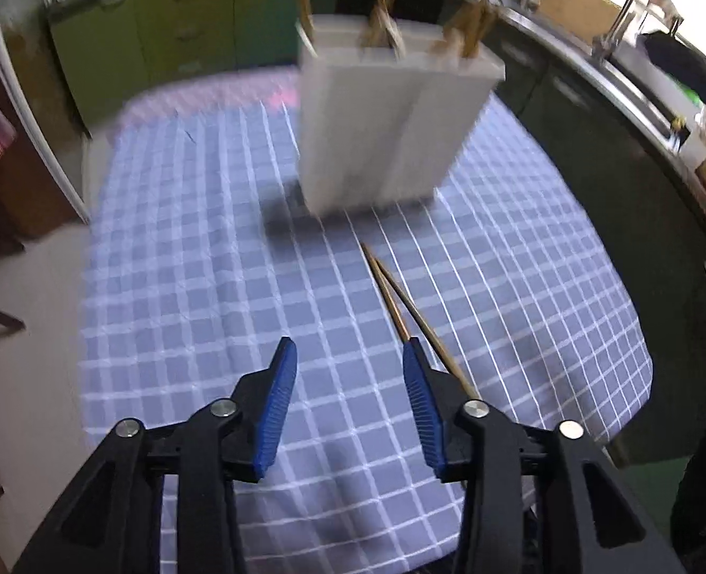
Question: Quick one: the point at x=374, y=159 or the point at x=277, y=520, which is farther out from the camera?
Answer: point at x=374, y=159

Question: How far does the point at x=172, y=199 sit from the point at x=316, y=208, in centimeters? Round it. Just the number.
Answer: 15

Question: Is the point at x=316, y=208 further back in the scene than the point at x=395, y=441?
Answer: yes

